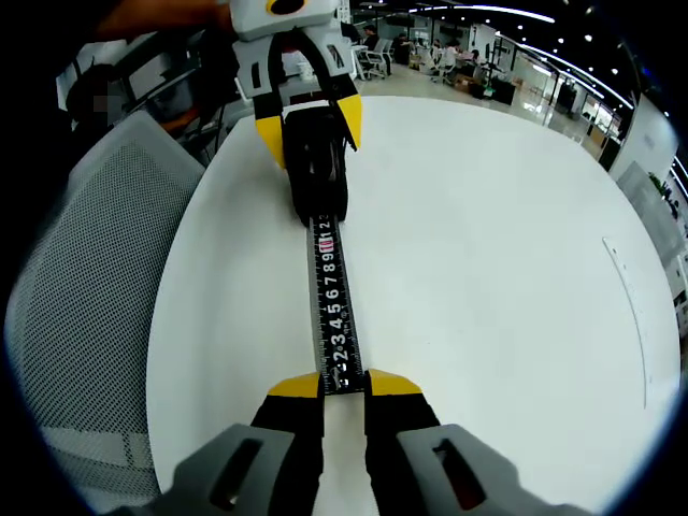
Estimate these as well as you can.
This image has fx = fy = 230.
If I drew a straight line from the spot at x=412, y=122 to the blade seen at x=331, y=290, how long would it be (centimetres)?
About 33.1 centimetres.
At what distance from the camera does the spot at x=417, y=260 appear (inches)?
Close to 6.8 inches.
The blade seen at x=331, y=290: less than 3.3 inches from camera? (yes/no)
No.
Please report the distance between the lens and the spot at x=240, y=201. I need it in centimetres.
22.1 centimetres.
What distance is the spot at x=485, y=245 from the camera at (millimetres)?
It's roughly 178 millimetres from the lens.
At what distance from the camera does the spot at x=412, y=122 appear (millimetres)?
I'd estimate 316 millimetres.
